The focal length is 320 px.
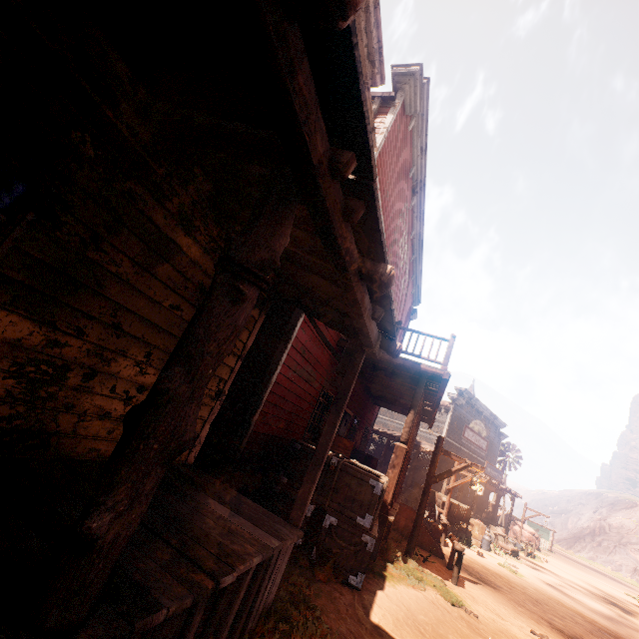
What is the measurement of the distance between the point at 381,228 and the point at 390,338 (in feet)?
7.81

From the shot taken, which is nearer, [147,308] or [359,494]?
[147,308]

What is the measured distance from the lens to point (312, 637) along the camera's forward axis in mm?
3740

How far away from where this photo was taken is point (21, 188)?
2.38m

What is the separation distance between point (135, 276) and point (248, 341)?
89.8 inches

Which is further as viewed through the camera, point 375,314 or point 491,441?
point 491,441

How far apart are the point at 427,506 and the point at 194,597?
17624 mm

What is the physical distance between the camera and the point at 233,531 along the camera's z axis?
3068mm

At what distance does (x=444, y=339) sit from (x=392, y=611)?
6.13 metres

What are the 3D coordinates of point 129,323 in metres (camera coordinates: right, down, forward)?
(-1.95, 0.05, 3.27)

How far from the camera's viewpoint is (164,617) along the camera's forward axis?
1.74 metres

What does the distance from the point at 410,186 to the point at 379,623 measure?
43.0 feet

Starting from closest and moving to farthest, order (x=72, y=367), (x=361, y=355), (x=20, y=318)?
1. (x=20, y=318)
2. (x=72, y=367)
3. (x=361, y=355)

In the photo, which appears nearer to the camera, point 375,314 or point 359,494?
point 375,314

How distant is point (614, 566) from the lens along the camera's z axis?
48.6 meters

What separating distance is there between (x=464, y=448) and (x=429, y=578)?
18.9m

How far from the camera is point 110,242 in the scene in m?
2.88

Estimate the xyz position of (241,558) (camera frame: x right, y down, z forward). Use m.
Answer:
(-0.65, 1.97, 2.63)

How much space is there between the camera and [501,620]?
720 cm

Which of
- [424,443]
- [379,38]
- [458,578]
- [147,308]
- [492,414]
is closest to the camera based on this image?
[147,308]

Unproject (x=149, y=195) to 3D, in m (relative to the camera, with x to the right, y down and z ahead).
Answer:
(-1.66, -1.21, 3.11)

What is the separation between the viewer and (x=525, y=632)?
280 inches

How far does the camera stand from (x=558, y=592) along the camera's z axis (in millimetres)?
13766
